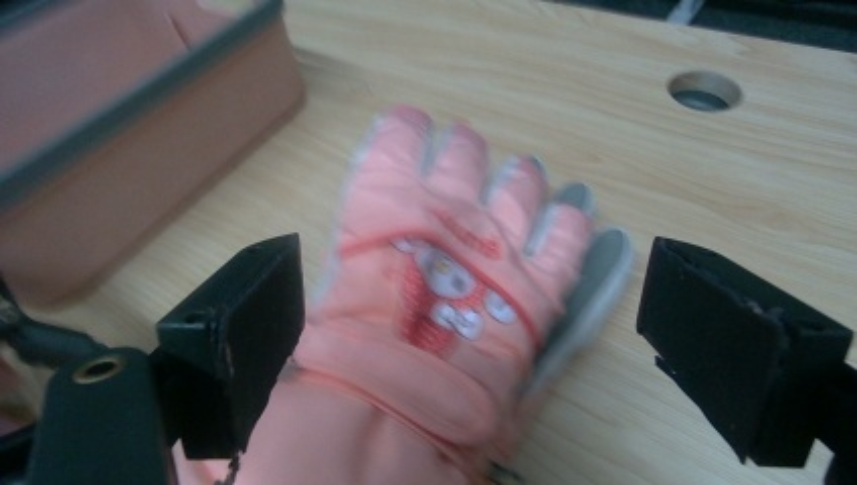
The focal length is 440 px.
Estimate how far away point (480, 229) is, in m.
0.17
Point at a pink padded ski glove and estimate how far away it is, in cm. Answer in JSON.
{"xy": [459, 253], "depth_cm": 16.4}
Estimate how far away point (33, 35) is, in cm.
34.0
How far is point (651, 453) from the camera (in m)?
0.19
